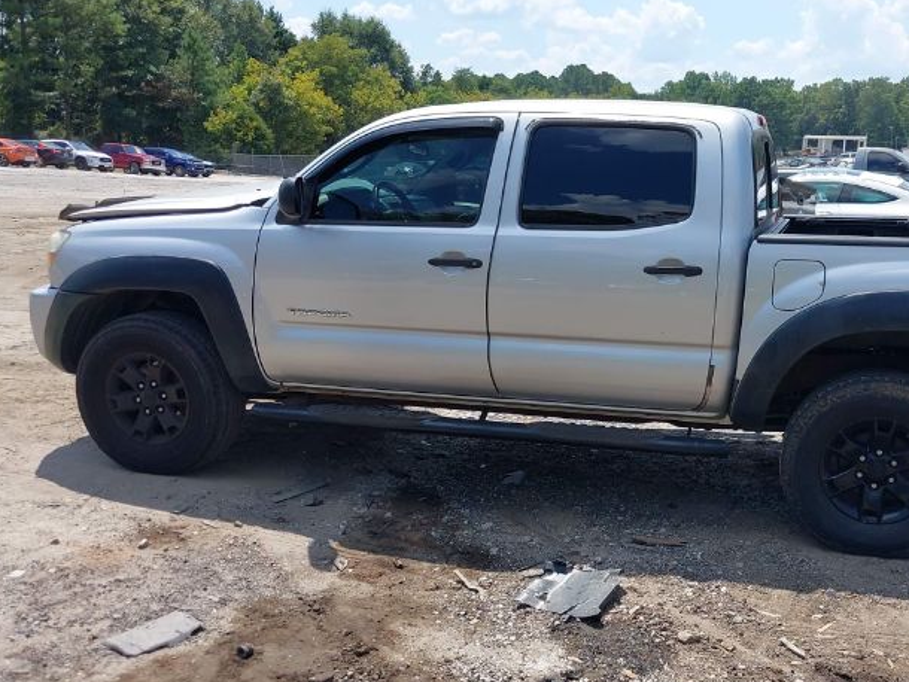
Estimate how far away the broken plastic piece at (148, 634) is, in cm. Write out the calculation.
Endpoints: (114, 652), (197, 619)
Physical span ≈ 34.7 cm
Span in pixels = √((197 − 114)² + (652 − 619)²) = 89 px
Focal length ≈ 1110 px
Distance from the camera = focal length × physical span / span in pixels = 1110 × 34.7 / 89 = 432.8 cm
